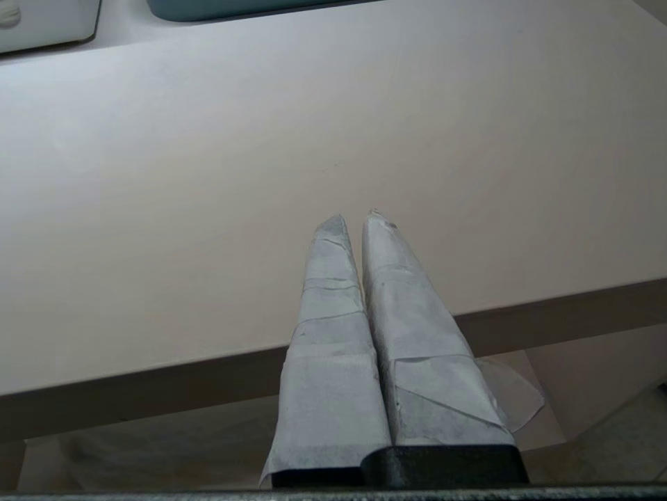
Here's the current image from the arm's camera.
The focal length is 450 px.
What is the distance between the camera and pixel (526,392)? Tell me briefly. I'd estimate 64.0 cm.
What distance is pixel (542,164) from the camera at? Tell me briefly. That's 27.4 cm.
I'd like to know the distance between pixel (189,172) and pixel (476,55). Tell me briefly. About 24.2 cm, straight-line.
